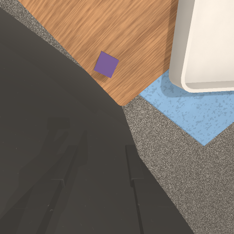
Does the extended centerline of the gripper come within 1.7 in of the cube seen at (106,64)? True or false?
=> False.
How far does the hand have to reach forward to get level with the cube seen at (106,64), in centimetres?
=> Around 11.1 cm forward.
